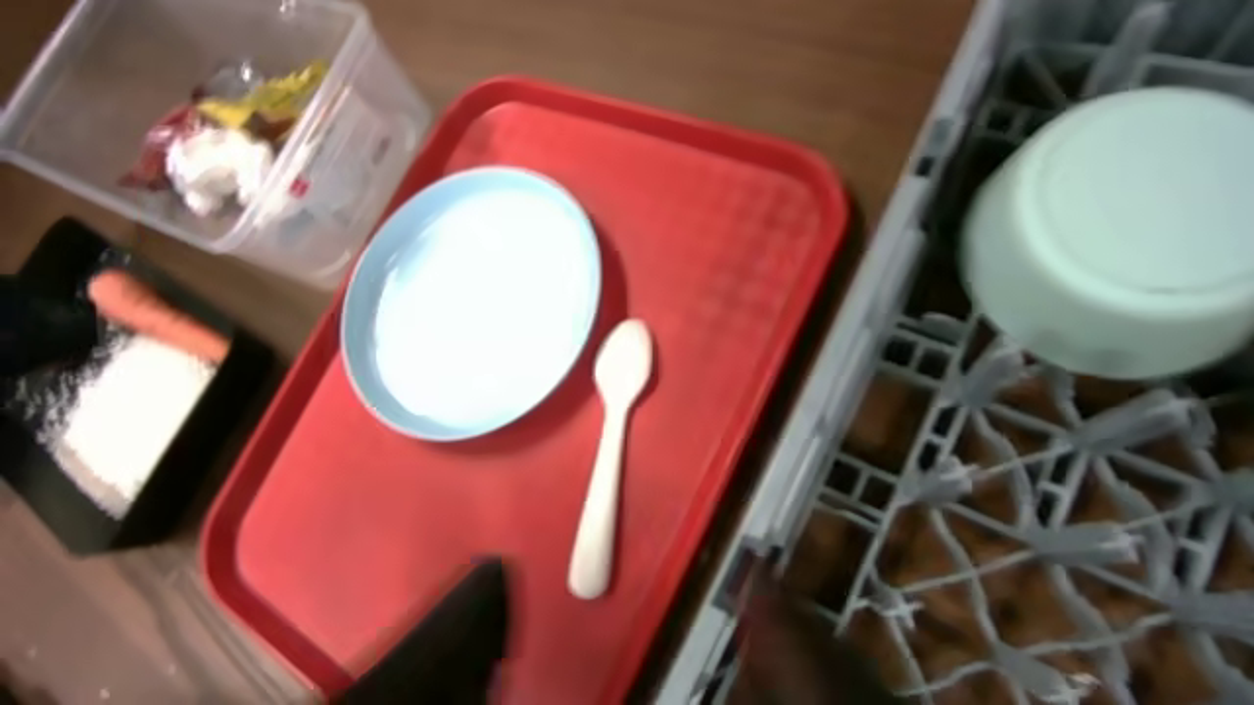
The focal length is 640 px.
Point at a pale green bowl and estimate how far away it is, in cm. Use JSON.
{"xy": [1127, 224], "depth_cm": 23.4}
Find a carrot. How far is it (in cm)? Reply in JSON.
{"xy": [159, 312], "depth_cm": 48.1}
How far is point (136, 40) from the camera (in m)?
0.557
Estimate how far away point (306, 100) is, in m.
0.499
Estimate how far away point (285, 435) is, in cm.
43.7
